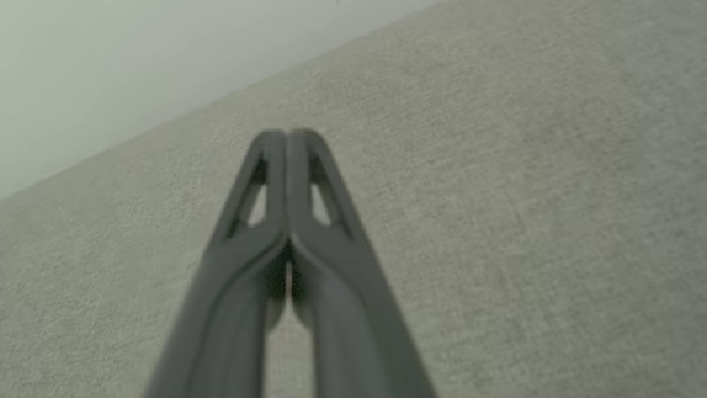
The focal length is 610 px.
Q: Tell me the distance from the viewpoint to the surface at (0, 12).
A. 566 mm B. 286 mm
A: A.
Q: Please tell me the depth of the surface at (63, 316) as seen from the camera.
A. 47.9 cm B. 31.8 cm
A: B.
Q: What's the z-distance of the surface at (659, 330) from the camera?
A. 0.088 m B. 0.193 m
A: B.
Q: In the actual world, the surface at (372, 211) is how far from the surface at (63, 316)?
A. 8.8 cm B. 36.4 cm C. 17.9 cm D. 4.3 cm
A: C.
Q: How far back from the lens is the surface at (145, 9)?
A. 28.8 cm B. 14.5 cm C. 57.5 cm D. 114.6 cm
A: C.
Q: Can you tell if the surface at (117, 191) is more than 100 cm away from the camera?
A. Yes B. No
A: B.
